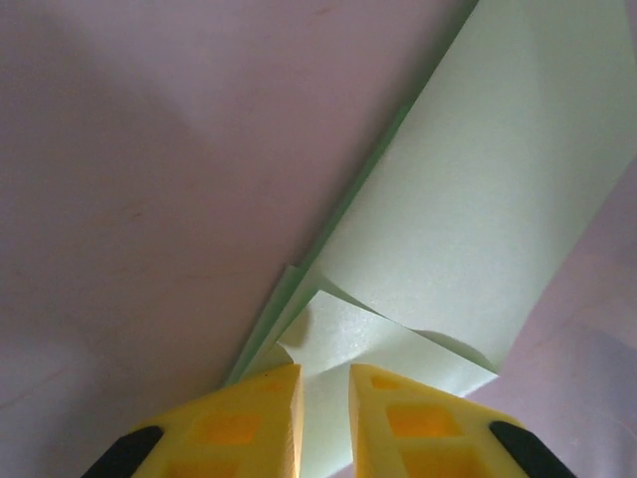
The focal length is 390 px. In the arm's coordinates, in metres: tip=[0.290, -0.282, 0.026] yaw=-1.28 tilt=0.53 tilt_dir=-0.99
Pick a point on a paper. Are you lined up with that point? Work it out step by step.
Paper: pixel (334, 334)
Where the gripper would land: (311, 368)
Gap right in the picture ≈ 0.006 m
Gap up in the picture ≈ 0.007 m
Picture right, in the arm's axes = (cos(yaw), sin(yaw)) = (cos(-1.28), sin(-1.28)) = (0.287, -0.958)
Picture up, in the arm's axes = (-sin(yaw), cos(yaw)) = (0.958, 0.287)
Move = gap right * picture right + gap up * picture up = 0.006 * (0.287, -0.958) + 0.007 * (0.958, 0.287) = (0.008, -0.004) m
Goal = tip + move = (0.290, -0.282) + (0.008, -0.004) = (0.298, -0.286) m
Length of the move = sqrt(0.008^2 + (-0.004)^2) = 0.009 m
Lined up (within 0.02 m)? 0.009 < 0.02, so yes
